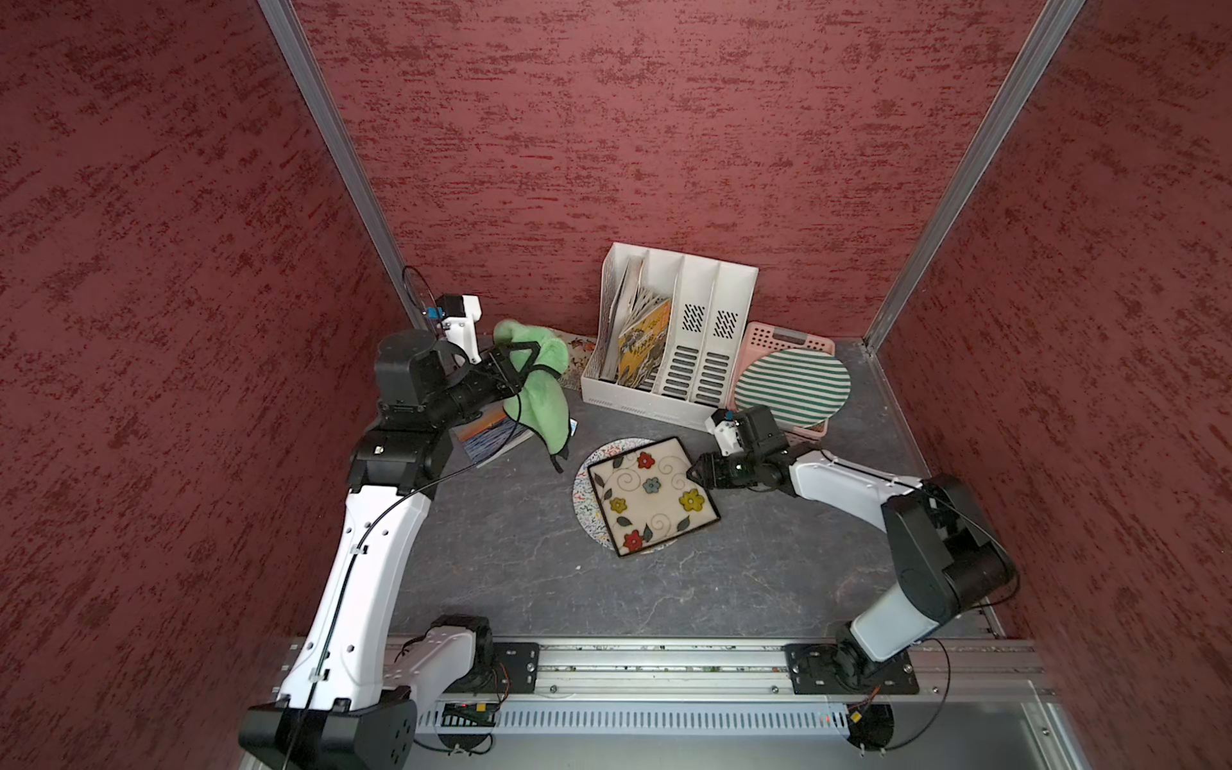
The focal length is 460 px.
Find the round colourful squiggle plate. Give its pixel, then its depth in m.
(588, 508), 0.925 m
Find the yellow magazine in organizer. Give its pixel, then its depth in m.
(639, 347), 1.011 m
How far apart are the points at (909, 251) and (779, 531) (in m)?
0.70
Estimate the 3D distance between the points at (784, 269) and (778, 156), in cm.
27.9
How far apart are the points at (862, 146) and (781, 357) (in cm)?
47.7
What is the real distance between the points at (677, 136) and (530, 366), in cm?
53.6
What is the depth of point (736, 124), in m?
0.85
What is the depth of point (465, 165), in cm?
91.0
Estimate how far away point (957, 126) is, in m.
0.86
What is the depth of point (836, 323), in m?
1.24
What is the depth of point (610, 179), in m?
0.93
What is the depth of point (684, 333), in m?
1.19
